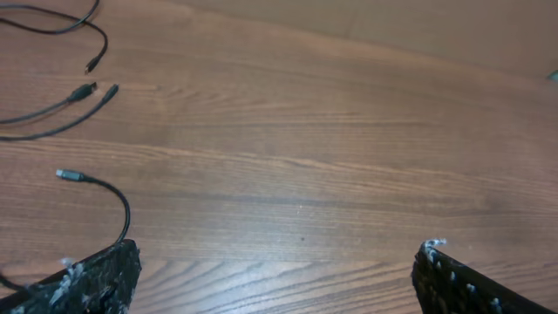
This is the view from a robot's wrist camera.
From the camera's viewpoint, the closer of the spot at pixel (437, 86) and the spot at pixel (245, 249) is the spot at pixel (245, 249).
The distance from the camera to the spot at pixel (368, 26) is 68.5 cm.
A straight line from the spot at pixel (384, 166) to the spot at pixel (38, 158) would be 51.6 cm long.
The spot at pixel (384, 166) appears at a camera distance of 50.3 cm.
The distance of the spot at pixel (245, 249) from the spot at pixel (368, 26) is about 60.0 cm.
Ranking the spot at pixel (455, 71) and the spot at pixel (38, 158) by depth, the farther comes out as the spot at pixel (455, 71).
In camera coordinates, the spot at pixel (517, 94) has a depth of 76.2 cm.
The vector from the spot at pixel (437, 86) to the spot at pixel (455, 71) has a length of 12.2 cm.
